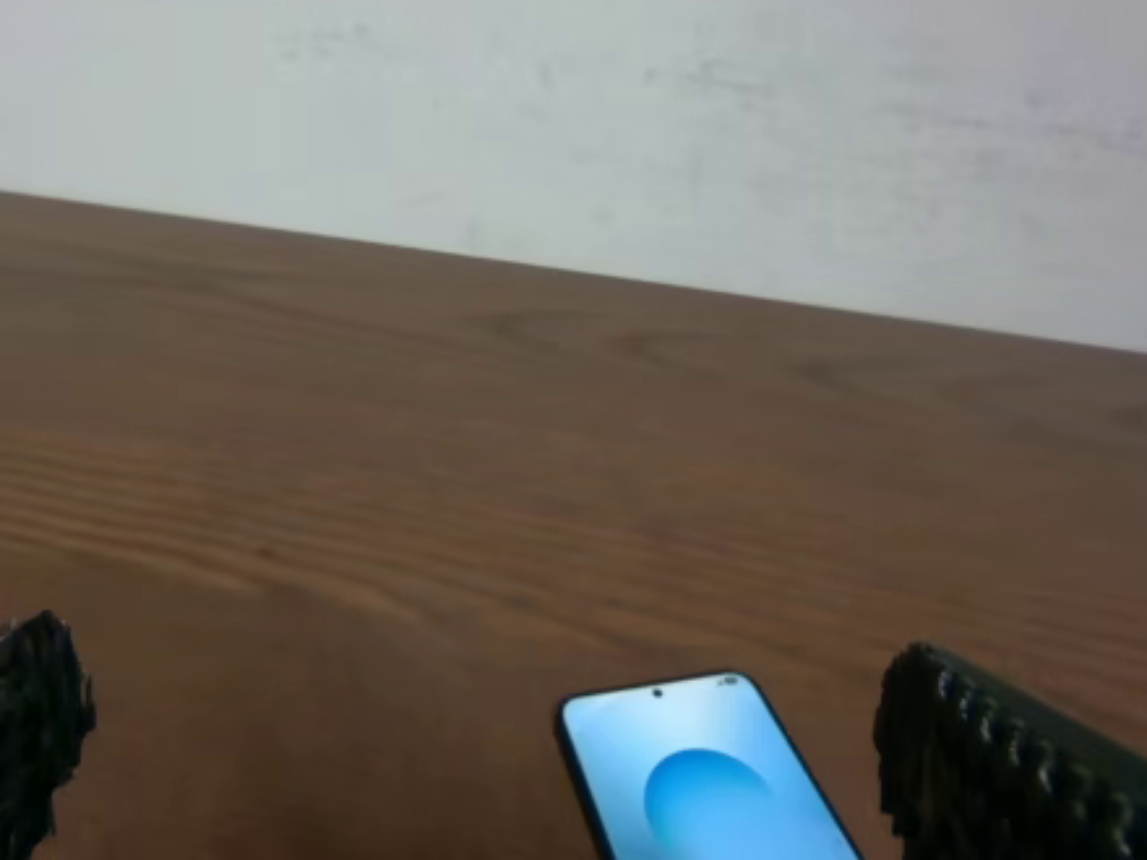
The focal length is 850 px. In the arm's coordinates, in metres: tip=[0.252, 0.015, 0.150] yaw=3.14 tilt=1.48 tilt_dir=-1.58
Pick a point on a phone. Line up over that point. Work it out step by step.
Phone: at (686, 767)
Going straight down, the gripper lands: below the picture
Offset right in the picture ≈ 0.083 m
Offset up in the picture ≈ 0.102 m
Picture right, in the arm's axes = (cos(yaw), sin(yaw)) = (cos(3.14), sin(3.14)) = (-1.000, 0.002)
Picture up, in the arm's axes = (-sin(yaw), cos(yaw)) = (-0.002, -1.000)
Move = offset right * picture right + offset up * picture up = 0.083 * (-1.000, 0.002) + 0.102 * (-0.002, -1.000) = (-0.083, -0.102) m
Goal = tip + move = (0.252, 0.015) + (-0.083, -0.102) = (0.169, -0.087) m
Length of the move = sqrt((-0.083)^2 + (-0.102)^2) = 0.132 m
Already lined up (within 0.02 m)? 0.132 >= 0.02, so no
